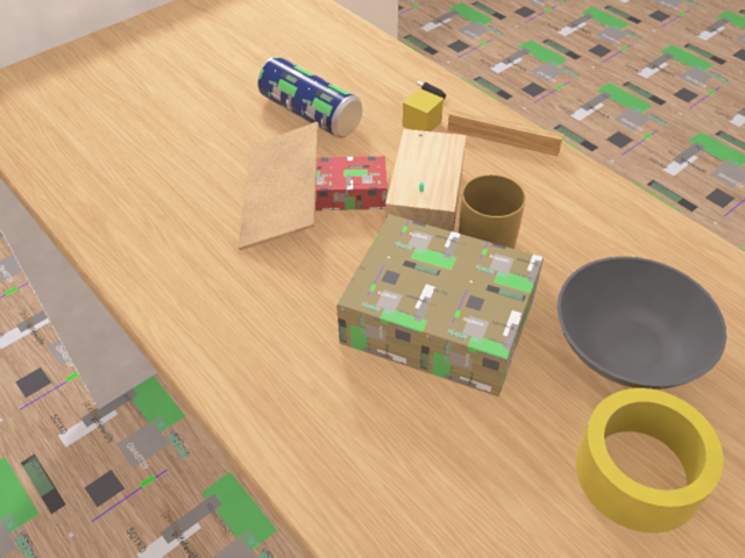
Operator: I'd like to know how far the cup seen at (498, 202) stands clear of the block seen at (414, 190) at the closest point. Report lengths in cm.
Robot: 0.5 centimetres
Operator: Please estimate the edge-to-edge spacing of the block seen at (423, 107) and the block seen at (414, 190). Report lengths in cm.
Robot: 6.1 centimetres
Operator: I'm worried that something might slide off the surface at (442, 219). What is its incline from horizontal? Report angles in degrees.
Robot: 90 degrees
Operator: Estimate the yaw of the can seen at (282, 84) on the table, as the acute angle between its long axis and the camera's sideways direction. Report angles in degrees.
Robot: 41 degrees
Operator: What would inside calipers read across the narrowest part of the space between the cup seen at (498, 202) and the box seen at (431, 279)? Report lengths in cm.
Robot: 2.1 centimetres
